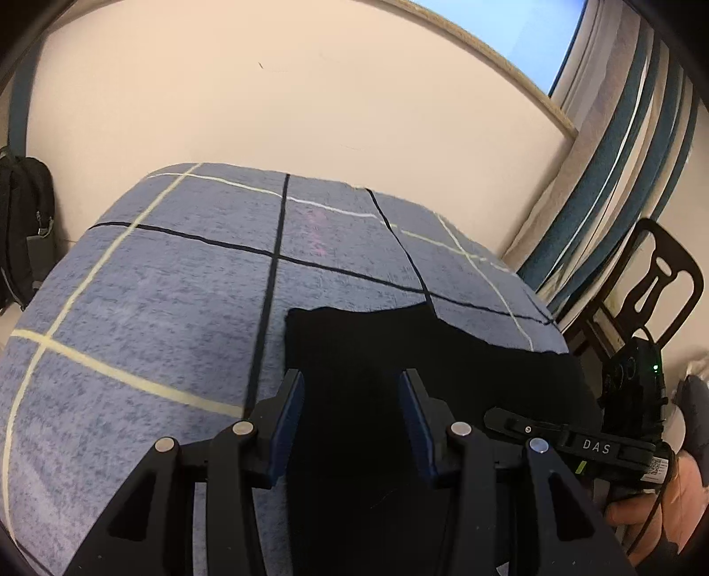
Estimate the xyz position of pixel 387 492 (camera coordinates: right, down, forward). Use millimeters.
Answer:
(19, 101, 123)

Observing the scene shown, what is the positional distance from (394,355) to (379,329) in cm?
2.4

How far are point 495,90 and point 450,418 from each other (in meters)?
0.720

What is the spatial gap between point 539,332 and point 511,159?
0.493 meters

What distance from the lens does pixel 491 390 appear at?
204 millimetres

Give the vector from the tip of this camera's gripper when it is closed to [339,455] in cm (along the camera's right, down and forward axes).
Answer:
(-0.6, 4.6, 0.0)

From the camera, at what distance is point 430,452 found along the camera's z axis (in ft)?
0.226

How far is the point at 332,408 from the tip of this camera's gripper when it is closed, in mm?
34

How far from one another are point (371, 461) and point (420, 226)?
0.400 metres

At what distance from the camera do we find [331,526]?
100 mm

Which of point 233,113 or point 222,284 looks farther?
point 233,113

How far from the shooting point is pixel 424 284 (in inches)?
11.82

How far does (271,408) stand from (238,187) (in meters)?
0.336

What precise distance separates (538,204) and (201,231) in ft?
2.699

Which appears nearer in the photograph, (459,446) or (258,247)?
(459,446)

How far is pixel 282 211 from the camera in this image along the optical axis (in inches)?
12.32

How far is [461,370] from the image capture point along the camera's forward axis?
20.6 cm

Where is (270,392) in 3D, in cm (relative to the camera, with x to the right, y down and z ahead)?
(-4.8, 5.2, 15.1)

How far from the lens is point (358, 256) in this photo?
294 mm

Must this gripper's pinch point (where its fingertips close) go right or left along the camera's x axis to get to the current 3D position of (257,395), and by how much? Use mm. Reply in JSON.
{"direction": "left", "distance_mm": 54}

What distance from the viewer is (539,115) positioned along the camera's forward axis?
18.33 inches

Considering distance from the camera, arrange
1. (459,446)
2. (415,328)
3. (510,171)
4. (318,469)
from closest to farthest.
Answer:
(459,446)
(318,469)
(415,328)
(510,171)

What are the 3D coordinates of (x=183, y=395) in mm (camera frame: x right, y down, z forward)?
(-93, 50, 126)

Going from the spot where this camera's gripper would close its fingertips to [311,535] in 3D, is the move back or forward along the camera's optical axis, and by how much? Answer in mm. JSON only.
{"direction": "back", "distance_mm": 37}

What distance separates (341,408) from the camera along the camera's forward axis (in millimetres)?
153

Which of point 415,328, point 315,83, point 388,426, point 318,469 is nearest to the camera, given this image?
point 318,469
